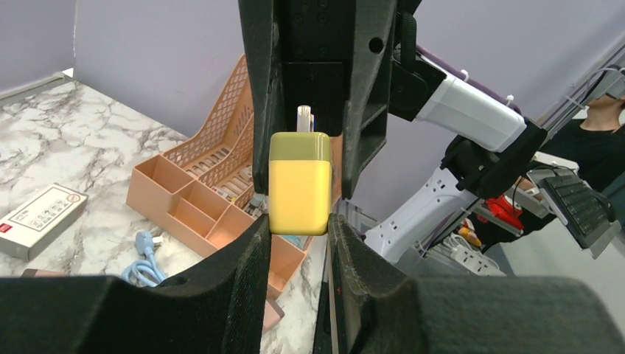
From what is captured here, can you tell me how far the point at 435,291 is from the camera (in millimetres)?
34

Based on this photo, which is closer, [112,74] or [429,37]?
[429,37]

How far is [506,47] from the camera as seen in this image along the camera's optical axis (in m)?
0.655

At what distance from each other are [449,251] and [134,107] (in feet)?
3.185

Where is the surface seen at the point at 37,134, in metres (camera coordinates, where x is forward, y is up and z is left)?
(0.594, 0.087, 0.523)

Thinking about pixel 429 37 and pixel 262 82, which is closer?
pixel 262 82

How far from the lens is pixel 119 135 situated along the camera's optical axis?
2.276ft

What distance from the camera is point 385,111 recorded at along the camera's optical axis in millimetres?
200

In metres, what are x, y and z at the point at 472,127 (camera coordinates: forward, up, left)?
(0.391, 0.065, -0.193)

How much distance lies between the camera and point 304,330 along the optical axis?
56.1 centimetres

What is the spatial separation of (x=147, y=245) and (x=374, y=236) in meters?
0.381

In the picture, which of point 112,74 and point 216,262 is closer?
point 216,262

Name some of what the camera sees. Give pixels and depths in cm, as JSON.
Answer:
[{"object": "plug", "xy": [299, 185], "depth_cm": 13.4}]

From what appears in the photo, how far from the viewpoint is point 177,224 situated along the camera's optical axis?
1.823 feet

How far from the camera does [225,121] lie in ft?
2.442

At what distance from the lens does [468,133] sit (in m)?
0.394

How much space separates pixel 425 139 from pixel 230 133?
1.569ft

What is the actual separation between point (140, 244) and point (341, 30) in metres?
0.479
